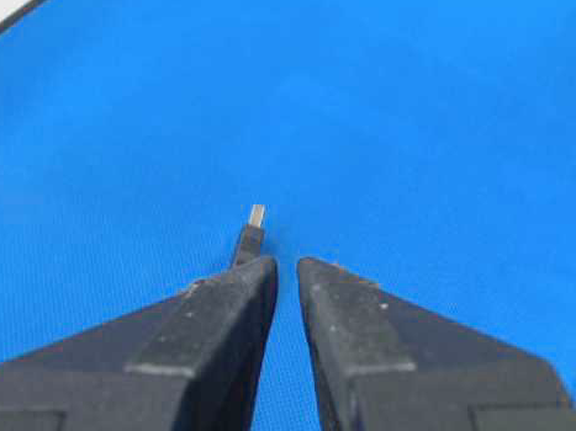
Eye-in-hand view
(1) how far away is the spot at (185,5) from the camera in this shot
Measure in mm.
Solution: ~360 millimetres.
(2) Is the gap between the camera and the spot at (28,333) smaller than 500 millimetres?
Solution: Yes.
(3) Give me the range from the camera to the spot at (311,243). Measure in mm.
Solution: ~287 millimetres.
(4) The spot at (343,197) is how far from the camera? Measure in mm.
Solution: ~305 millimetres.
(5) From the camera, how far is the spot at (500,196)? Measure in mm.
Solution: ~322 millimetres.
